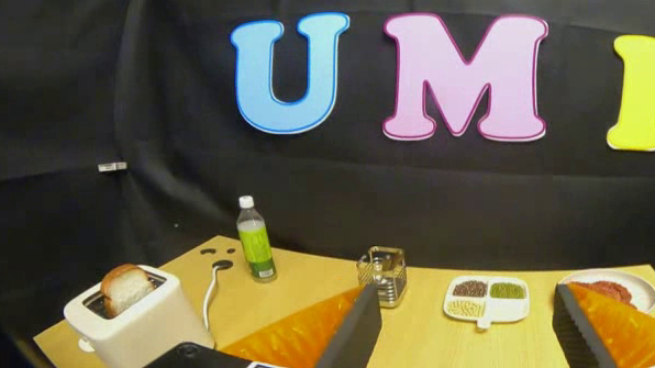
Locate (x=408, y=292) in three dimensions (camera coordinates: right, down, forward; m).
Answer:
(0.147, 0.255, 0.694)

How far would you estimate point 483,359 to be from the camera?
0.454 meters

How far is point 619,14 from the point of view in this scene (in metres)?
0.512

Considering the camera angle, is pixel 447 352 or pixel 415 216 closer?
pixel 447 352

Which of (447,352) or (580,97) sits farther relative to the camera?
(580,97)

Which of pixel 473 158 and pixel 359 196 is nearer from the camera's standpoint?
pixel 473 158

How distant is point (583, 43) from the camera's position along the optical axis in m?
0.567

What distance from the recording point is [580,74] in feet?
1.931

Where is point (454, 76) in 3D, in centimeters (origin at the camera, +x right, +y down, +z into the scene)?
(25.9, -26.3, 69.6)

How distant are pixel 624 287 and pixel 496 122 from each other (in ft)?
1.570

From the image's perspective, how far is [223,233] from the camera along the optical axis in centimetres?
106.9

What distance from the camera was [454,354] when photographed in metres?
0.484

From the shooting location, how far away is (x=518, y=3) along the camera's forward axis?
0.601 metres

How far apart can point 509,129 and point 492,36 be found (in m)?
0.236

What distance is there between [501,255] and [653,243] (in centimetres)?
41.2

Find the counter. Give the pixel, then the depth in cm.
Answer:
(433, 367), 46.4 cm

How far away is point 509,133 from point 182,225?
1022mm

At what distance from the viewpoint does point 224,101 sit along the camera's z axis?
3.095 feet
